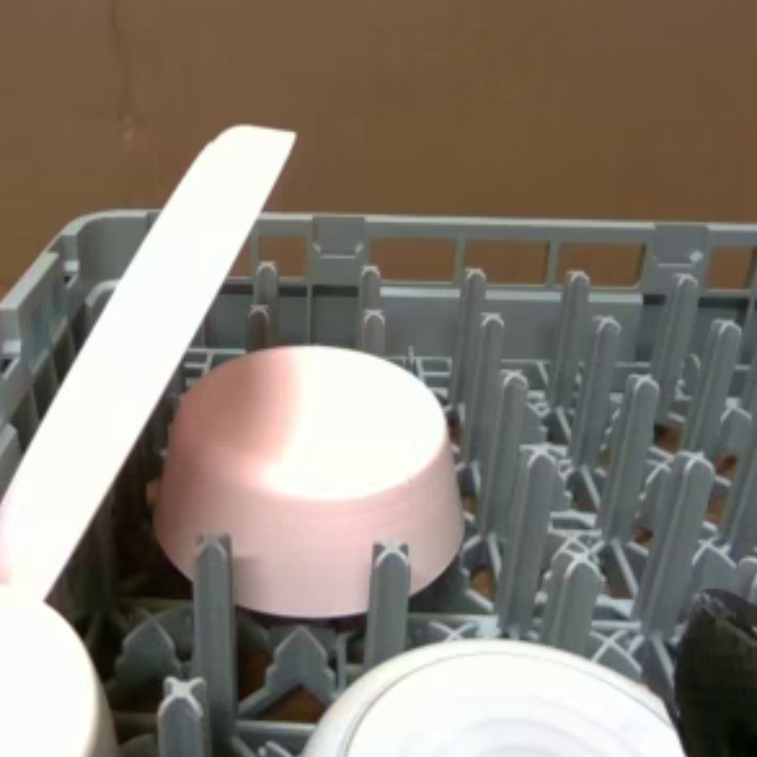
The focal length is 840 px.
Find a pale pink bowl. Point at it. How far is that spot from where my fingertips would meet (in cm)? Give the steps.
Where the fingertips would meet: at (272, 632), depth ≈ 9.5 cm
Pale pink bowl: at (308, 445), depth ≈ 27.7 cm
Ahead = object depth − fingertip depth = 27.7 − 9.5 = 18.2 cm
Right of the fingertips ≈ 1.2 cm
Down from the fingertips ≈ 0.5 cm
Straight-line distance = √(ahead² + right² + down²) = √(18.2² + 1.2² + 0.5²) = 18.2 cm
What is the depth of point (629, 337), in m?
0.476
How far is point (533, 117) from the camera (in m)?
0.562
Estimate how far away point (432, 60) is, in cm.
55.1
